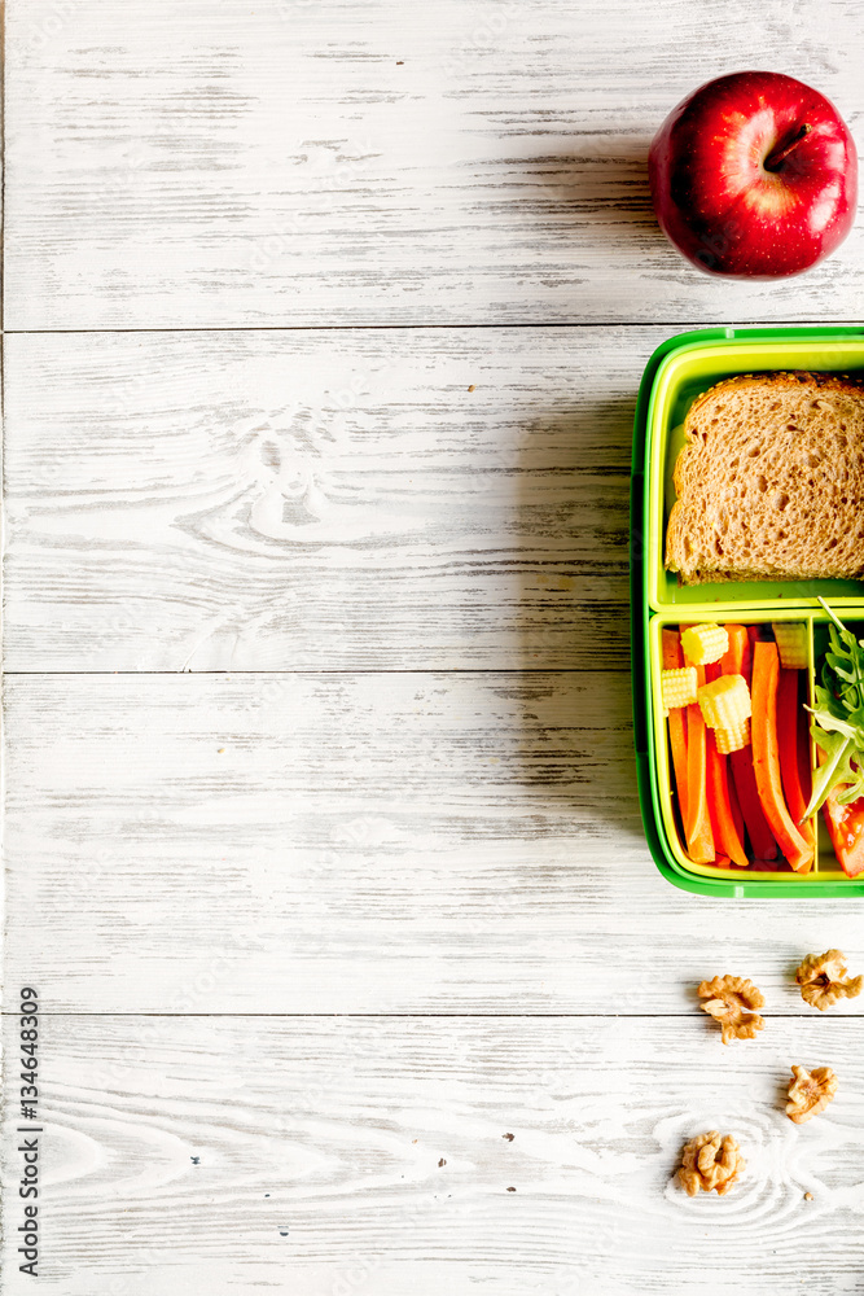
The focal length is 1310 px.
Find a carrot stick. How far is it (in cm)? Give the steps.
Pixel: (771, 756)
Edge pixels: (755, 644), (797, 872)
Span in pixels = √((797 - 755)² + (872 - 644)²) = 232 px
Physical span ≈ 8.7 cm
Distance = focal length × physical span / span in pixels = 1310 × 8.7 / 232 = 49.1 cm
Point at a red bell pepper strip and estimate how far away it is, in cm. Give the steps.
Pixel: (792, 749)
Edge pixels: (781, 666), (808, 844)
Span in pixels = √((808 - 781)² + (844 - 666)²) = 180 px
Physical span ≈ 6.8 cm
Distance = focal length × physical span / span in pixels = 1310 × 6.8 / 180 = 49.5 cm
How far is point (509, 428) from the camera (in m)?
0.52
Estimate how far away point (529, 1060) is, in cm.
52.7
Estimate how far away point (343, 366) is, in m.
0.52
